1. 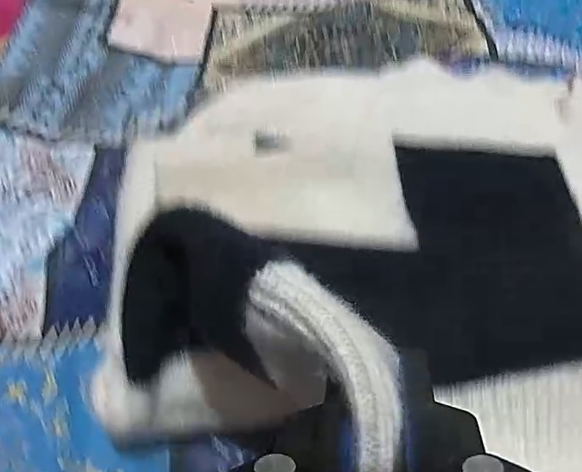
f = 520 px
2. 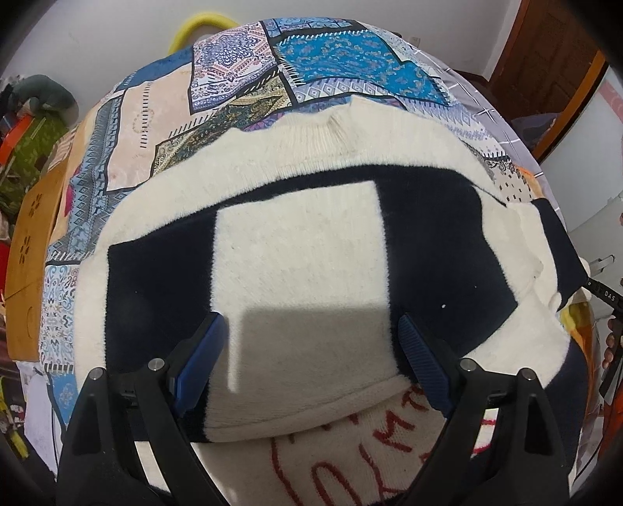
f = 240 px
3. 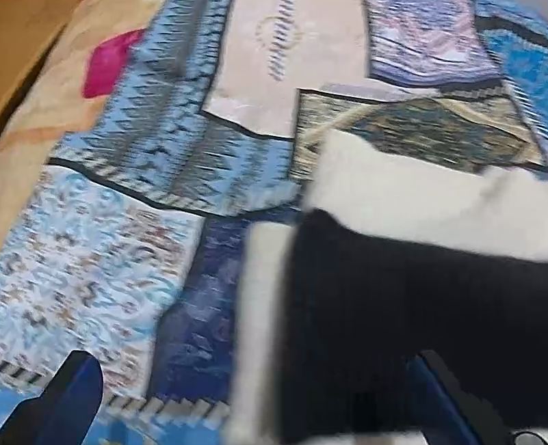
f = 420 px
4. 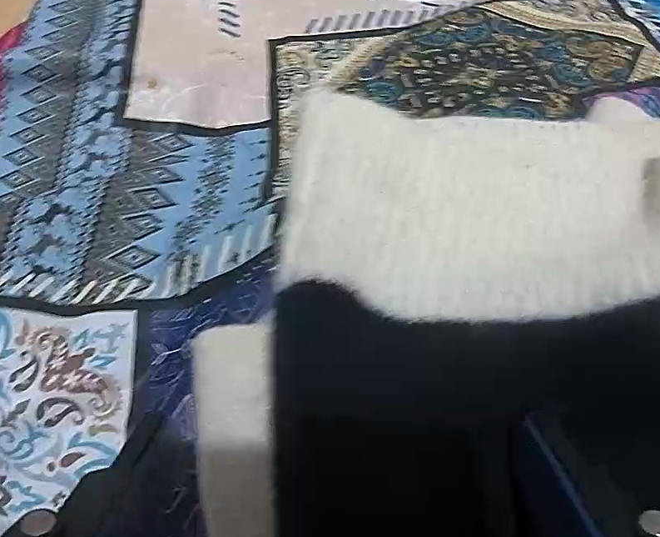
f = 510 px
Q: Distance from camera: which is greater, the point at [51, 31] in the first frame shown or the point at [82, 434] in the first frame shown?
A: The point at [51, 31] in the first frame shown.
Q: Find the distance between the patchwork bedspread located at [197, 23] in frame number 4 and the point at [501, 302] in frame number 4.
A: 0.298 m.
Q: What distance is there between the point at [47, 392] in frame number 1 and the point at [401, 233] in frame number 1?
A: 0.188 m.
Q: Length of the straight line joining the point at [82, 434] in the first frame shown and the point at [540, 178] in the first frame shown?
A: 0.260 m.
